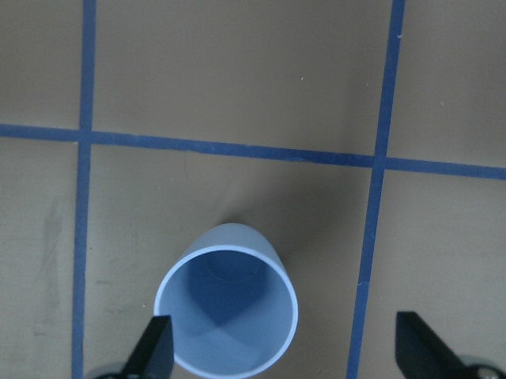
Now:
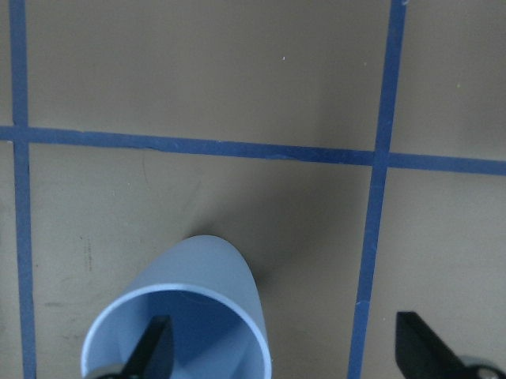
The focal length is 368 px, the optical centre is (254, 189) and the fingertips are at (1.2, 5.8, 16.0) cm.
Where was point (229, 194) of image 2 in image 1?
[255, 190]
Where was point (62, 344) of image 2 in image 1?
[108, 317]
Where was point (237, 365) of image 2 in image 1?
[261, 330]
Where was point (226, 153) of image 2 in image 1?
[253, 155]
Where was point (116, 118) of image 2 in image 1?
[165, 124]
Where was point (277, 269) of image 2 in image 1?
[292, 253]
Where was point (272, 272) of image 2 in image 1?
[287, 255]
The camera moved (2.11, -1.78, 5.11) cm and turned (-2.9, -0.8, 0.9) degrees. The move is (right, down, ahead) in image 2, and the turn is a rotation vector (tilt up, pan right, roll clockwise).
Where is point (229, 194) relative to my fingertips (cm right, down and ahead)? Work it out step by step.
Same point in image 1: (255, 190)
Lens distortion: small
Corrected for the turn = (255, 190) rotated by (2.9, 0.8, -0.9) degrees = (260, 171)
Shift in x = 260 - 229 = 31 px
Pixels from centre = 260 - 254 = 6 px
Depth = (focal length * move right - pixels from centre * move ahead) / shift = (368 * 2.11 - 6 * 5.11) / 31 = (776.48 - 30.66) / 31 = 745.82 / 31 = 24.1 cm
Right of the camera = (x - centre x) * depth / focal length = (229 - 254) * 24.1 / 368 = -1.6 cm
Down from the camera = (y - centre y) * depth / focal length = (194 - 189) * 24.1 / 368 = 0.3 cm
From the fingertips = (right, down, depth) - fingertips = (-1.6, 0.3, 24.1) - (1.2, 5.8, 16.0) = (-2.8, -5.5, 8.1) cm
Is that point where the fingertips would close? no
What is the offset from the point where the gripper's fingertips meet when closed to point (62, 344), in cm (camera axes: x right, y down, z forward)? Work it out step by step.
Same point in image 1: (108, 317)
Lens distortion: small
Corrected for the turn = (108, 317) rotated by (2.9, 0.8, -0.9) degrees = (118, 298)
Shift in x = 118 - 62 = 56 px
Pixels from centre = 118 - 254 = -136 px
Depth = (focal length * move right - pixels from centre * move ahead) / shift = (368 * 2.11 - (-136) * 5.11) / 56 = (776.48 - (-694.96)) / 56 = 1471.44 / 56 = 26.3 cm
Right of the camera = (x - centre x) * depth / focal length = (62 - 254) * 26.3 / 368 = -13.7 cm
Down from the camera = (y - centre y) * depth / focal length = (344 - 189) * 26.3 / 368 = 11.1 cm
From the fingertips = (right, down, depth) - fingertips = (-13.7, 11.1, 26.3) - (1.2, 5.8, 16.0) = (-14.9, 5.3, 10.3) cm
Is that point where the fingertips would close? no
